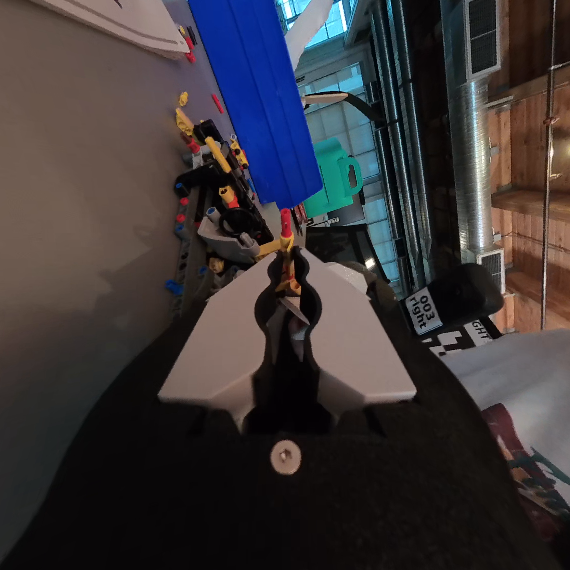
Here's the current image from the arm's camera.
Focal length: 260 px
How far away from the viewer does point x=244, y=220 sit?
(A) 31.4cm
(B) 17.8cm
B
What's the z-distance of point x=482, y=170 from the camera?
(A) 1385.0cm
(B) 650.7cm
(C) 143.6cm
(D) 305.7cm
D
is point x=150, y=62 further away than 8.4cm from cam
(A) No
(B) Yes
B
